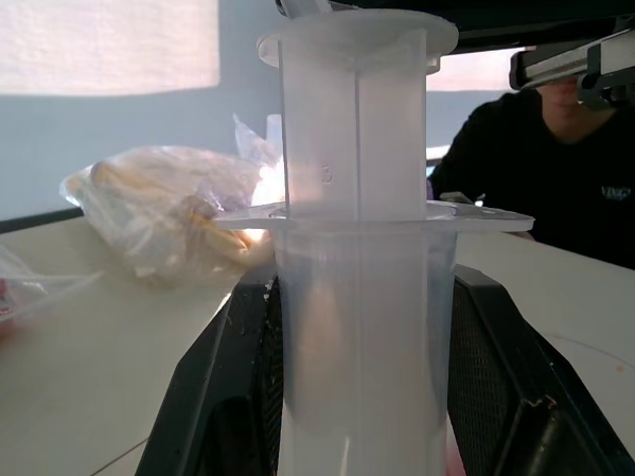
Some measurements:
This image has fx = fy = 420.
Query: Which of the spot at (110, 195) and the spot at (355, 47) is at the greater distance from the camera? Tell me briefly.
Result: The spot at (110, 195) is the more distant one.
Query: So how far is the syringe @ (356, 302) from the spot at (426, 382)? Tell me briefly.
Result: Best guess: 2.2 centimeters.
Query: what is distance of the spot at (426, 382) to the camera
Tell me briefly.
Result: Looks like 8.2 centimeters.
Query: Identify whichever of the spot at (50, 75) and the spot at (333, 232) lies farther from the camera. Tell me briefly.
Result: The spot at (50, 75).
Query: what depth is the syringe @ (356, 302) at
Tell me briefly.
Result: 7.7 centimeters.
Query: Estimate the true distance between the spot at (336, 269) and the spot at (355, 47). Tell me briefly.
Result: 3.9 centimeters
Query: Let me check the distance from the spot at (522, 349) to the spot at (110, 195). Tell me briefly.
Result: It's about 53.8 centimeters.
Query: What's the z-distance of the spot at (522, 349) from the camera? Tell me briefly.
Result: That's 6.4 centimeters.
